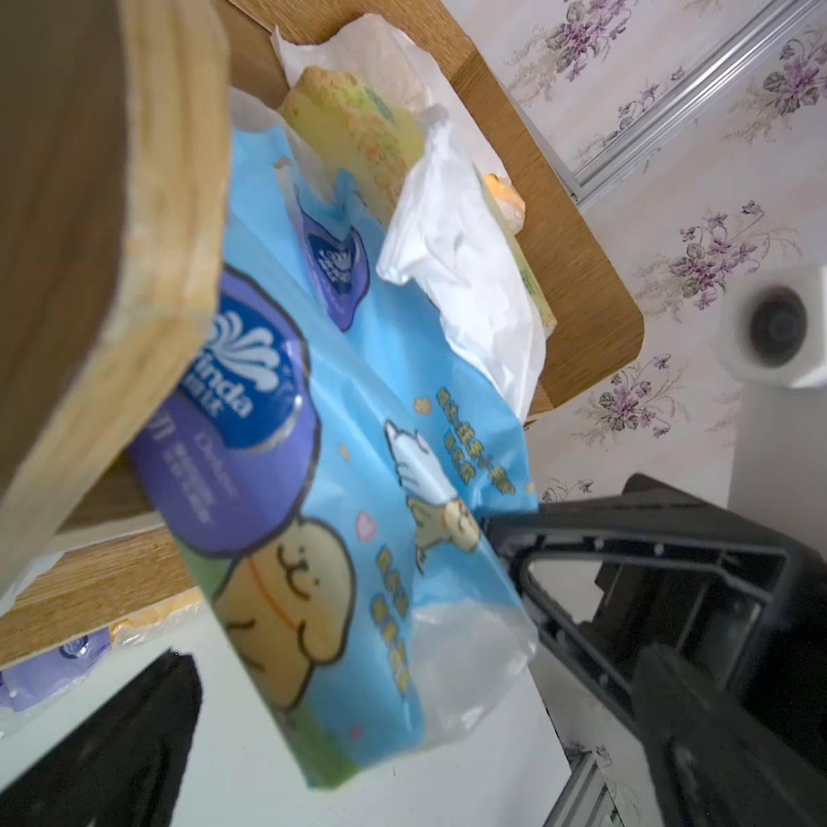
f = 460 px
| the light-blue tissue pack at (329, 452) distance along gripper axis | 0.7 cm. |
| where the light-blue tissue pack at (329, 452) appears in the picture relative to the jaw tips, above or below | Above. |
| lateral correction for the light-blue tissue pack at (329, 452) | Left. |
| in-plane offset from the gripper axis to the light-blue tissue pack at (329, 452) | 1.6 cm left, 4.5 cm up. |
